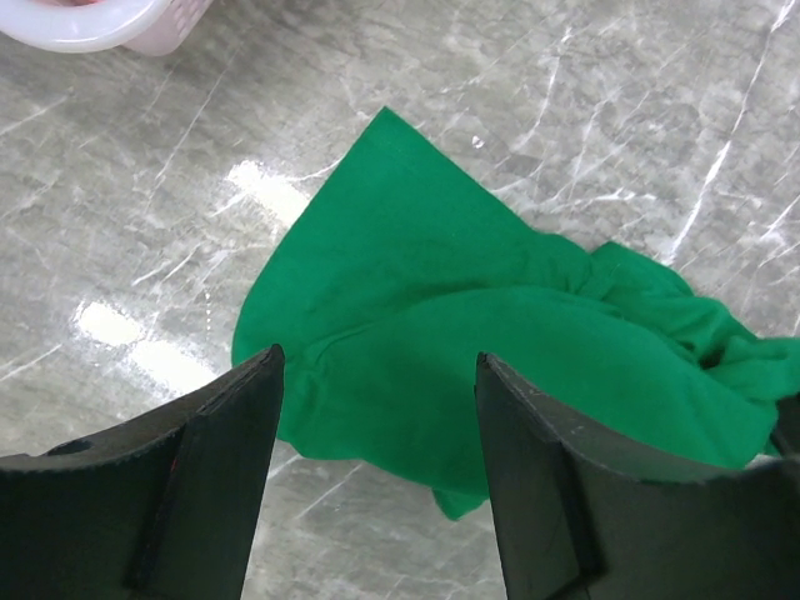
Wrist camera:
Prompt: Current distance from fingertips to the green cloth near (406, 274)?
(A) 5 inches
(B) 10 inches
Response: A

